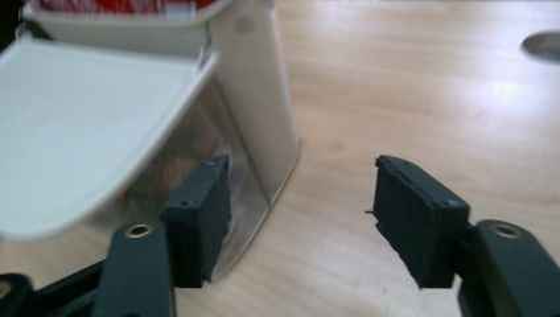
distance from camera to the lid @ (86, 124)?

12.0 centimetres

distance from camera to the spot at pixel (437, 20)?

31.0 centimetres

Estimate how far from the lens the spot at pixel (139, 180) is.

12.3 centimetres

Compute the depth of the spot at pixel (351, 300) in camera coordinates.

16.0 centimetres

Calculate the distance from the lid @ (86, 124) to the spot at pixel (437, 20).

34.5 centimetres

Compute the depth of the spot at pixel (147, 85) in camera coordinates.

12.1 centimetres

